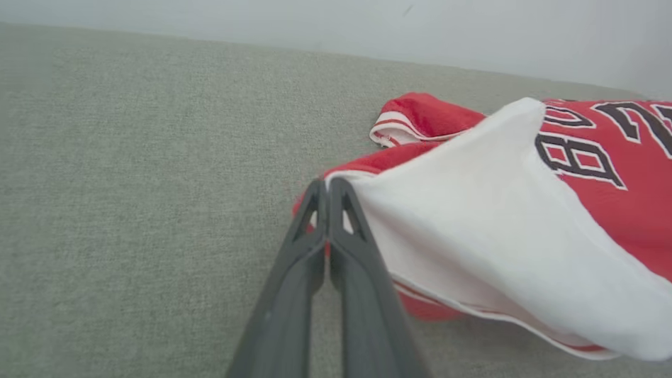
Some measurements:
Determine whether the spot at pixel x=477, y=35 is positioned farther from the camera than the spot at pixel x=40, y=90.
A: Yes B: No
Answer:
A: Yes
What's the range from the camera to the spot at pixel x=656, y=328?
A: 185 millimeters B: 131 millimeters C: 93 millimeters
Answer:
B: 131 millimeters
How far away from the viewer does the spot at pixel x=561, y=210 sit?
A: 80 millimeters B: 46 millimeters C: 139 millimeters
Answer:
C: 139 millimeters
